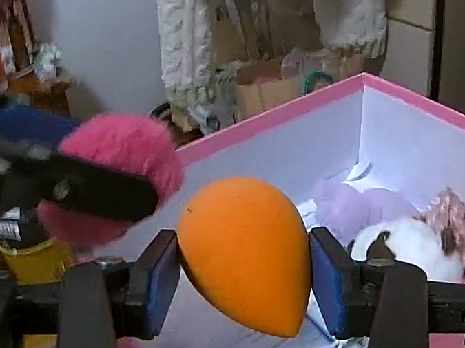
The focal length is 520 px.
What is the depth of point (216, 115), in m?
1.411
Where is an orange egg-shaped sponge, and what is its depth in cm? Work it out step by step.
Pixel: (242, 234)
Edge pixels: (244, 177), (244, 324)
Span in the image = 324 − 177 = 147 px
True span ≈ 4.1 cm
Depth = focal length × true span / span in the image = 520 × 4.1 / 147 = 14.5 cm
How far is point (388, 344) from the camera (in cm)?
6.7
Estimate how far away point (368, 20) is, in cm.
124.6
